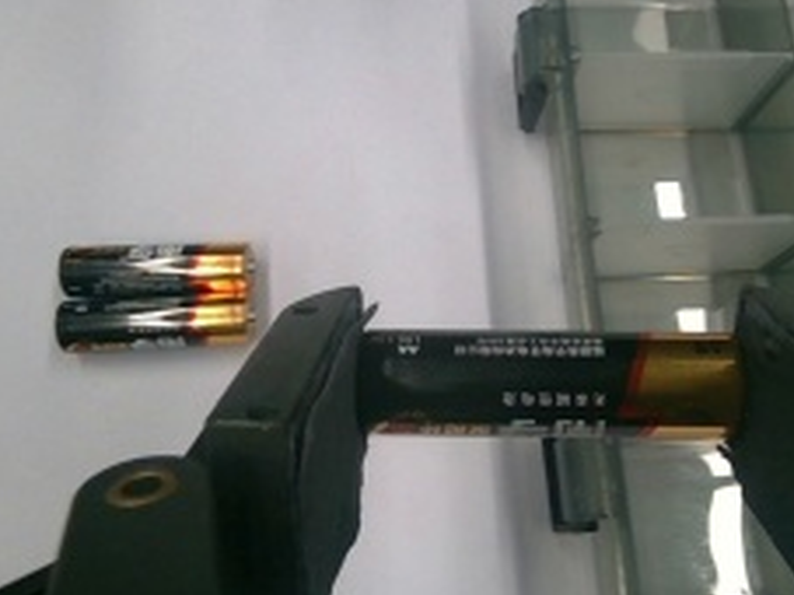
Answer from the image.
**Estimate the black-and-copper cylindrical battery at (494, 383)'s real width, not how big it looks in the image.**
about 1.1 cm

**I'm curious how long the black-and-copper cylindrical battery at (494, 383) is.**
about 4.2 cm

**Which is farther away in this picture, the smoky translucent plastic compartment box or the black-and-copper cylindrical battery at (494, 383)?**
the smoky translucent plastic compartment box

